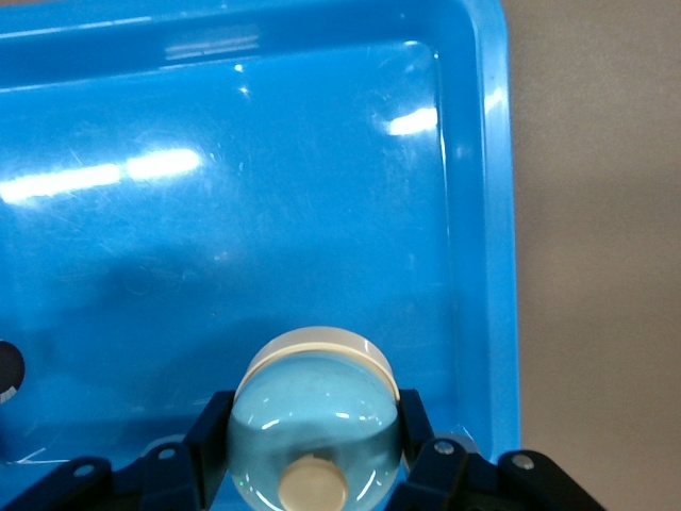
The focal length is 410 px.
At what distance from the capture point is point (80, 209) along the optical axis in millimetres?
220

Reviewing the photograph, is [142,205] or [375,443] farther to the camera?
[142,205]

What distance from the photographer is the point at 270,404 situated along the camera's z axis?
122 mm

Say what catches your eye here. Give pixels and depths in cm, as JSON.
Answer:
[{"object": "bell", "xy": [315, 426], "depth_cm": 11.9}]

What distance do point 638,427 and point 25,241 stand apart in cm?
35.9

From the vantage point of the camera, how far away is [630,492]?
0.24 metres

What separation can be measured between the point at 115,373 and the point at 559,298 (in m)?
0.25

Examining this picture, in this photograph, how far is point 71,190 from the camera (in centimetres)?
21.9

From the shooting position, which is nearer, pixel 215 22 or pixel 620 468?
pixel 215 22

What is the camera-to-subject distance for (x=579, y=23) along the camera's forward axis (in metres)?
0.20

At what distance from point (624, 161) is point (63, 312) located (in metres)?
0.31

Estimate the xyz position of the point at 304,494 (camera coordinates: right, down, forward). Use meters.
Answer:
(-0.010, 0.065, 0.112)

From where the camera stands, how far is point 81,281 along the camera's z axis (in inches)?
8.95

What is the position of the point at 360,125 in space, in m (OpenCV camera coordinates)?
(0.009, -0.066, 0.206)

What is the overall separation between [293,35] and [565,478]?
0.20 m

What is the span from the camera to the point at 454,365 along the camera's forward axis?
22.4 centimetres

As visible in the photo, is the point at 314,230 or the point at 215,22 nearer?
the point at 215,22

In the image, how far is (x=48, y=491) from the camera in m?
0.10
